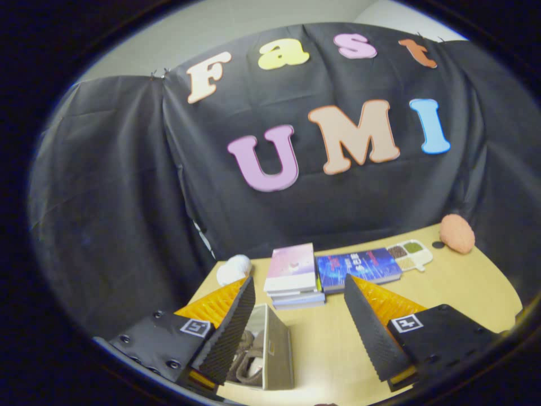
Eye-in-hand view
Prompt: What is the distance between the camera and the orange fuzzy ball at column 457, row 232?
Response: 392 millimetres

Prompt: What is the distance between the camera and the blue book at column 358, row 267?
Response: 497 millimetres

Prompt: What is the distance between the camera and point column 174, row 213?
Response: 821 millimetres

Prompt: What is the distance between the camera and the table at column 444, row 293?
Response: 279 millimetres

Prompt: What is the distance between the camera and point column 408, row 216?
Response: 719 millimetres

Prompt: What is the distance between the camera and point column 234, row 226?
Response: 944 millimetres

